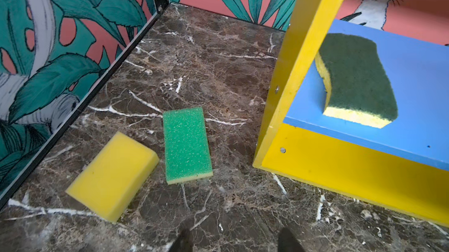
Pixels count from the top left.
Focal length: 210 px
Which direction, right or left, gets the yellow sponge at (112, 175) over to the green sponge at (188, 144)? Answer in JSON. -> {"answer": "right"}
Is a finger opening of 10cm wide enough for the green sponge at (188, 144)? Answer in JSON. -> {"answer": true}
